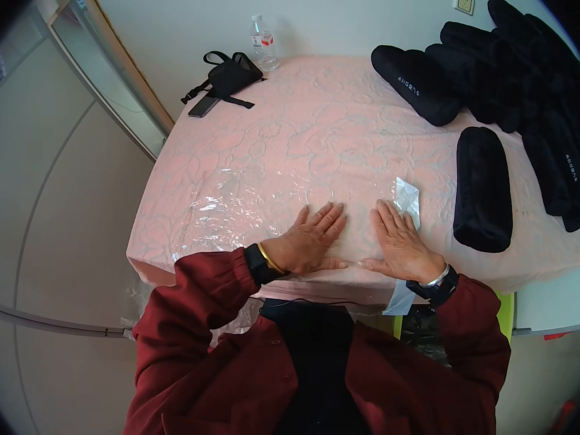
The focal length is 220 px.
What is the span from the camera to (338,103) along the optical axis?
54.7 cm

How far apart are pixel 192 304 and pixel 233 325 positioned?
0.783m

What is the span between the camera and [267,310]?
52.6cm

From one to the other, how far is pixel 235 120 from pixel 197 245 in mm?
359

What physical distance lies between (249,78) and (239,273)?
0.638 metres

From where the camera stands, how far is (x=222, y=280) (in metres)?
0.280

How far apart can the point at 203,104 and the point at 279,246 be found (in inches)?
22.47

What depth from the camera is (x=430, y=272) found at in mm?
276

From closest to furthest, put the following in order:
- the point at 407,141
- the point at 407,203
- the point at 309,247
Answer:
the point at 309,247
the point at 407,203
the point at 407,141

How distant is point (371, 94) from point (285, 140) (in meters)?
0.310

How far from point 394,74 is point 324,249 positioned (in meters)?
0.528

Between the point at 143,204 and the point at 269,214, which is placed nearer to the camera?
the point at 269,214

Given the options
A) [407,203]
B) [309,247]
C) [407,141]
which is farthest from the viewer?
[407,141]

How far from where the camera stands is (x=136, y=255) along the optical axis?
0.441 m

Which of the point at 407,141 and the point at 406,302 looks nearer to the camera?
the point at 406,302

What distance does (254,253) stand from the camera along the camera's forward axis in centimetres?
31.1

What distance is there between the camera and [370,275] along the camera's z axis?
1.190 feet

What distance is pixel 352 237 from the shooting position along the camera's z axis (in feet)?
1.296

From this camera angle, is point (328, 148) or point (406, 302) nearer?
point (406, 302)

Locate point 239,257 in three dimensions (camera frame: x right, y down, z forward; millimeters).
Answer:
(-71, 56, 304)

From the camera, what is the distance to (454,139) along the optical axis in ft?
1.467

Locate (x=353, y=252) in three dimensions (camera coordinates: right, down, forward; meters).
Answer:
(0.114, 0.063, 0.385)

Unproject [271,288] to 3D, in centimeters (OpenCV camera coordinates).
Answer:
(-4.6, 17.9, 54.4)
